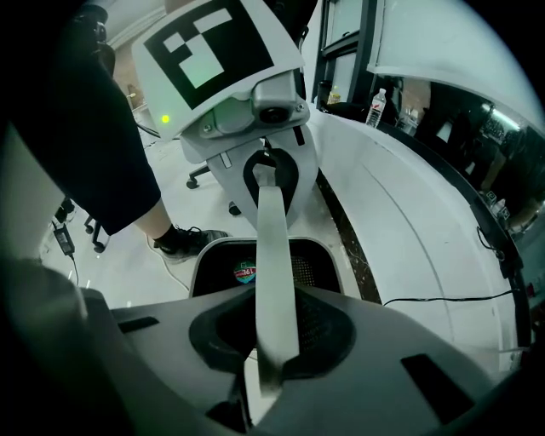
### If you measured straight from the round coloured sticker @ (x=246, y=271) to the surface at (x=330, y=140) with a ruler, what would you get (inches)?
26.7 inches

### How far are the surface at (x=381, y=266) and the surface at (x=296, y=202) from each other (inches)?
14.6 inches

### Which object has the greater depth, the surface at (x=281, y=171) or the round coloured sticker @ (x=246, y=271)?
the round coloured sticker @ (x=246, y=271)

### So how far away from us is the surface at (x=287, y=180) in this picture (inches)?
5.1 inches

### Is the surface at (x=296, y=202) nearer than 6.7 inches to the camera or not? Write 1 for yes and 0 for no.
1

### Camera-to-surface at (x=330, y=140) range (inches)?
22.1 inches

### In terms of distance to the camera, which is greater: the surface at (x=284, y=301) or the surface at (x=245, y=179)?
the surface at (x=245, y=179)

